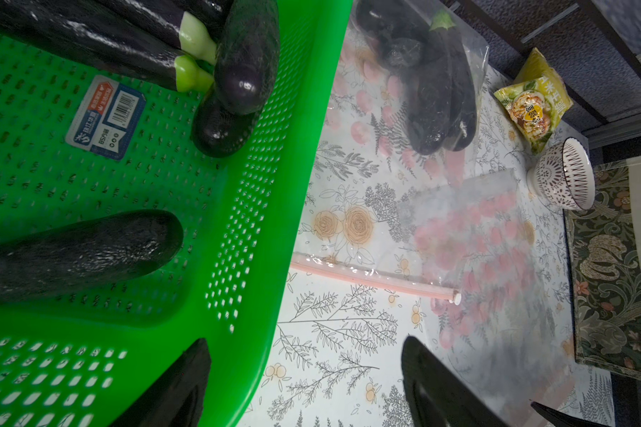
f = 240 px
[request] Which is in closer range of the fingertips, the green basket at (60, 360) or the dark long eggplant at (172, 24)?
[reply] green basket
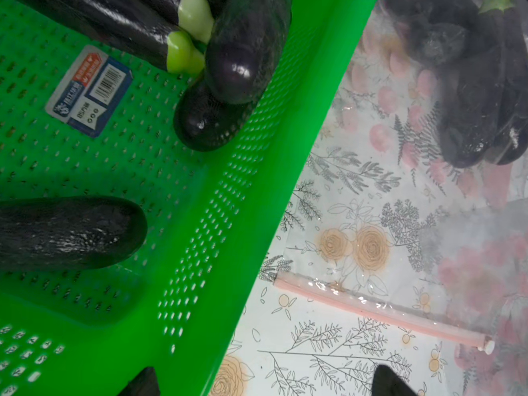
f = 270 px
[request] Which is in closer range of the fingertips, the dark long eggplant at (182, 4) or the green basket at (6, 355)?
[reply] green basket
